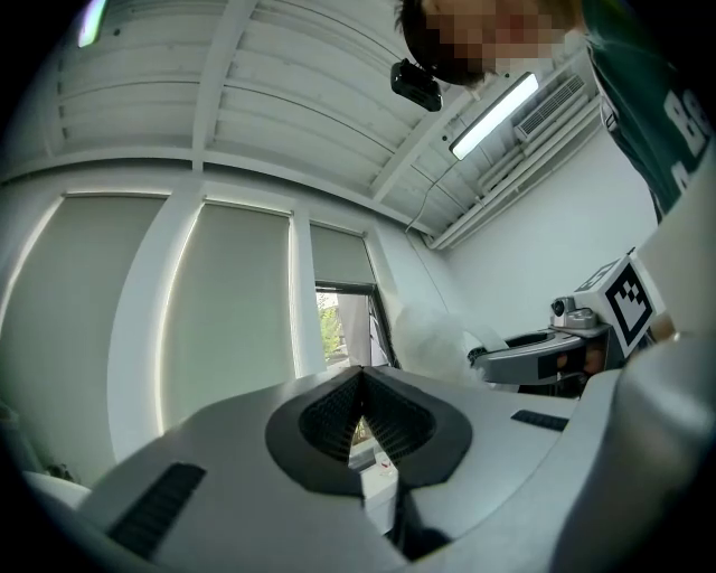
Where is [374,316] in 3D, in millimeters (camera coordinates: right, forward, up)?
(141, 1548, -279)

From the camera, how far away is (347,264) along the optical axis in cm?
151.6

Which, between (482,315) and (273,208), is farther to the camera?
(482,315)

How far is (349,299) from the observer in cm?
179.6

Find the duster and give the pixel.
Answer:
[431,331]

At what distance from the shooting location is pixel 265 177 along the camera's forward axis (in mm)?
1210

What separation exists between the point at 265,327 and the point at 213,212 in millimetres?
1000

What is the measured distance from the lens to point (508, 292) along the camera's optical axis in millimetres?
1731

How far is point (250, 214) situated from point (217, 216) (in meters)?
0.26

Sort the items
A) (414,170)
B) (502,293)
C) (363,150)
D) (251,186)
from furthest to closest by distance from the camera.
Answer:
(502,293) → (414,170) → (363,150) → (251,186)

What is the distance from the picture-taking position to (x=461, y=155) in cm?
113.3

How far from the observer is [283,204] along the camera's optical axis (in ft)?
4.22

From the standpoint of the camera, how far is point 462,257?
2281 millimetres

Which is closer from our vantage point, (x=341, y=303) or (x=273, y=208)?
(x=273, y=208)

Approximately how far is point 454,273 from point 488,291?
568mm

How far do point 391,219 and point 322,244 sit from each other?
105.2 centimetres

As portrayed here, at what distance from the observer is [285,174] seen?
1.15 m

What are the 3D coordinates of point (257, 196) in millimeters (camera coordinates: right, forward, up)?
(-811, 1142, 722)
